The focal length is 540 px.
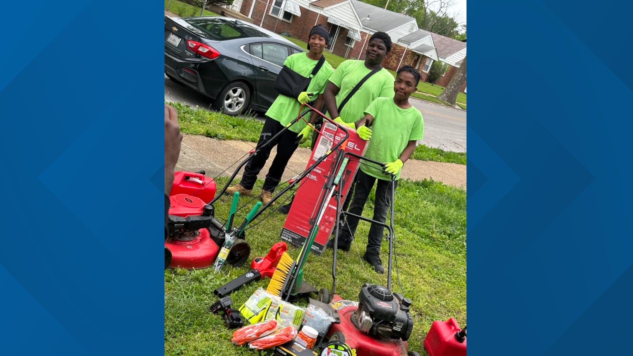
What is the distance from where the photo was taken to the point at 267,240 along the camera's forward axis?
5.15 meters

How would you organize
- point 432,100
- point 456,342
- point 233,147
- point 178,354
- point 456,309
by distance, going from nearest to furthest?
point 178,354, point 456,342, point 456,309, point 233,147, point 432,100

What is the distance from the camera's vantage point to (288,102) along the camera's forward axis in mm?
5531

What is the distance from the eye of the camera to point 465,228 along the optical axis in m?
7.77

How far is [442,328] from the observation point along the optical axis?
13.4 feet

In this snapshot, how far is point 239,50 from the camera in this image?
8977mm

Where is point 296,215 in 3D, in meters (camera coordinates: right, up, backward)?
(-0.20, -0.37, -5.36)

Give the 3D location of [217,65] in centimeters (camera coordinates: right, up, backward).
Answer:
(-159, 180, -860)

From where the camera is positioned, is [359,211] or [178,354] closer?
[178,354]

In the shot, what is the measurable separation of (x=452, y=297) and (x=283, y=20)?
3388 centimetres

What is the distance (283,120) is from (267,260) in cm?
173

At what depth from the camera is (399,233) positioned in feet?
22.5

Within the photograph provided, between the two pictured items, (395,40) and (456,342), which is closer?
(456,342)

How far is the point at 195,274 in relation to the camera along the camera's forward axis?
4.04 meters

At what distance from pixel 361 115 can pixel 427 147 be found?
307 inches

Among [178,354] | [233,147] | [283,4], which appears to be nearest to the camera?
[178,354]

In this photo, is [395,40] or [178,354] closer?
[178,354]

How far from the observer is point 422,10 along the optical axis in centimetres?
7450

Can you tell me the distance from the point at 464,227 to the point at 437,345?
12.7ft

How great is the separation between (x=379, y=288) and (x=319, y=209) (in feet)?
2.58

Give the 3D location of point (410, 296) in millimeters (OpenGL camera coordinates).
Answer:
(894, -1132, -5121)

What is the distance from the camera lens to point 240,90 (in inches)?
361

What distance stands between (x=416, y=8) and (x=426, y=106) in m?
52.4
